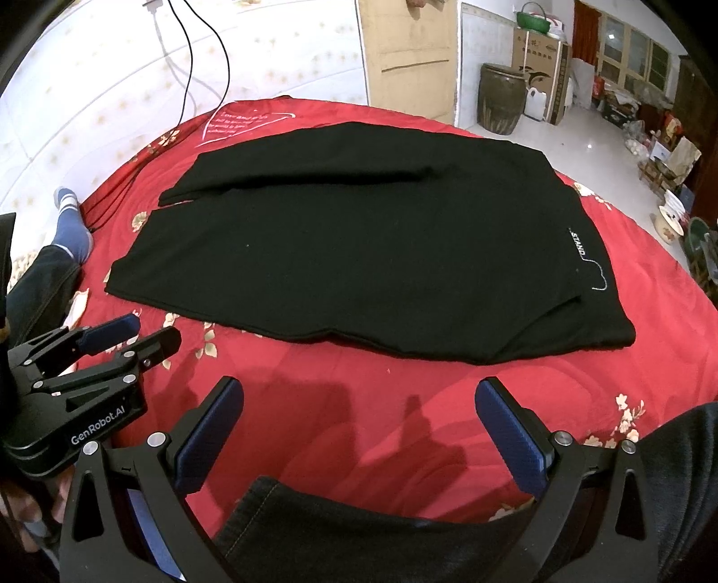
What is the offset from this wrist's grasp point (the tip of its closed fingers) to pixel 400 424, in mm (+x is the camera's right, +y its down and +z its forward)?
(27, 43, 36)

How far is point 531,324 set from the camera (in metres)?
0.17

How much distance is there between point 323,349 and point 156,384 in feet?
0.54

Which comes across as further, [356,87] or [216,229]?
[356,87]

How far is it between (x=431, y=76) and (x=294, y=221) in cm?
137.0

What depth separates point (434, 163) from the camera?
0.854ft

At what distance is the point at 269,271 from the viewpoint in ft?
0.77

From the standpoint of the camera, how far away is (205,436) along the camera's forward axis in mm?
73

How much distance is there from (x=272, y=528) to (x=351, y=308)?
0.16 m

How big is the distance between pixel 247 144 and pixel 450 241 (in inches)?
14.69

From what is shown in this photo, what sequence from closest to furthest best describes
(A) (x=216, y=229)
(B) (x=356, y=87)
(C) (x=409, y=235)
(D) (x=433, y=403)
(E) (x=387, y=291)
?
1. (D) (x=433, y=403)
2. (E) (x=387, y=291)
3. (C) (x=409, y=235)
4. (A) (x=216, y=229)
5. (B) (x=356, y=87)

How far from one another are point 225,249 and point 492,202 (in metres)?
0.28

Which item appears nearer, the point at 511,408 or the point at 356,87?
the point at 511,408

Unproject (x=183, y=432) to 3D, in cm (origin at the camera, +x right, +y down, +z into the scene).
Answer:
(-5.5, 4.2, 6.7)

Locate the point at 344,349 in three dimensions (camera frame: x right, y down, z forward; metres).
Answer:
(-0.009, 0.035, 0.197)

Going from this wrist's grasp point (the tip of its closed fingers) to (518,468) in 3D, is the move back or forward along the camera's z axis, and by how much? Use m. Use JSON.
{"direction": "back", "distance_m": 0.063}

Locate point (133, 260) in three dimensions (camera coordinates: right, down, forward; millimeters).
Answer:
(-301, -55, 278)

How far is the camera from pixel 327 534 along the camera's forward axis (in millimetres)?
114

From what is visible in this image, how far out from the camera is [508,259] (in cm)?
20.6

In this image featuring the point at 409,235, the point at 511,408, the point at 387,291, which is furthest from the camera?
the point at 409,235

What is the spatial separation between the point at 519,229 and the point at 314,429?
0.24 m

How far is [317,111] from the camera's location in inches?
19.40

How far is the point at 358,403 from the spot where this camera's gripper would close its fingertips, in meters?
0.06

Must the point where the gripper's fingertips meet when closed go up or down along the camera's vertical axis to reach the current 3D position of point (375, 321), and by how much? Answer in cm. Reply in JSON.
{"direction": "up", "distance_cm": 2.2}

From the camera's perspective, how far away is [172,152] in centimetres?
43.8

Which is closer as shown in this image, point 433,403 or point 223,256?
point 433,403

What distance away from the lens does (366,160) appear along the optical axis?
28.3cm
